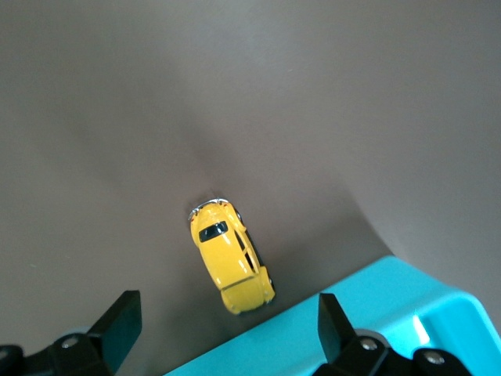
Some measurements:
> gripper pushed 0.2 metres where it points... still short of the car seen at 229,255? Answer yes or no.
No.
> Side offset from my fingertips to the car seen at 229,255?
Left: 0.008 metres.
